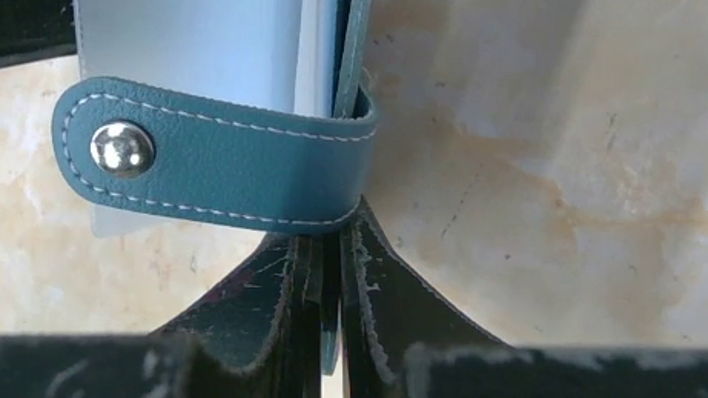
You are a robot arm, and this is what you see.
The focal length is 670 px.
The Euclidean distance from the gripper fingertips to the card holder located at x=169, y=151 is 0.057 m.
